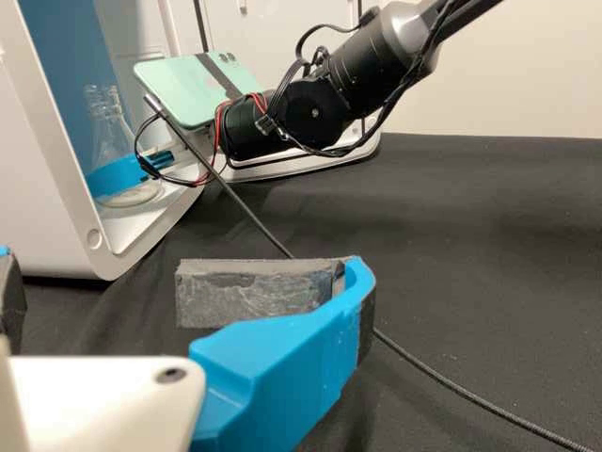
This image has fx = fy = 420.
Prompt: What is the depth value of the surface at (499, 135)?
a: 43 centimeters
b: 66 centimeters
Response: b

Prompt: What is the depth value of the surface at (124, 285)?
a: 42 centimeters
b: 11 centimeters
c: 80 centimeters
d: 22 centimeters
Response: a

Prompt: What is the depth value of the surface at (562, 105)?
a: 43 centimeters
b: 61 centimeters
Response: b

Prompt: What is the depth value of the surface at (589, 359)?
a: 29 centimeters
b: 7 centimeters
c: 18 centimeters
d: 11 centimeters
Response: a

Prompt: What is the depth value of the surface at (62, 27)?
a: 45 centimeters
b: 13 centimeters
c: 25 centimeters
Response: a

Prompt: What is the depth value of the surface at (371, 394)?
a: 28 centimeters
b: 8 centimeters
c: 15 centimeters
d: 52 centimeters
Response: a

